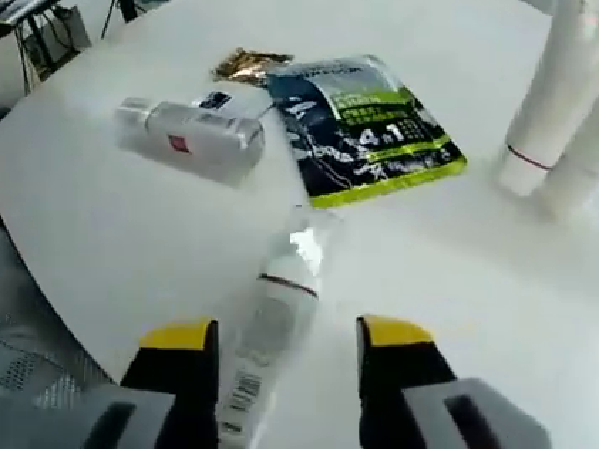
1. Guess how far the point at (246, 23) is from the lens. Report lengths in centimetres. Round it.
Depth: 32 centimetres.
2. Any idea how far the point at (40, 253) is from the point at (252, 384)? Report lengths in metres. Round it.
It comes to 0.17 metres.
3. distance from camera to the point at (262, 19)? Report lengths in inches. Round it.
The point at (262, 19) sits about 13 inches away.
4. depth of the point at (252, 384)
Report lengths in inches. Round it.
5 inches from the camera.
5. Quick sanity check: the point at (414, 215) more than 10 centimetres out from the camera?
Yes.
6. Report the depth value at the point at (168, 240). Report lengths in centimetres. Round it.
I'd estimate 17 centimetres.
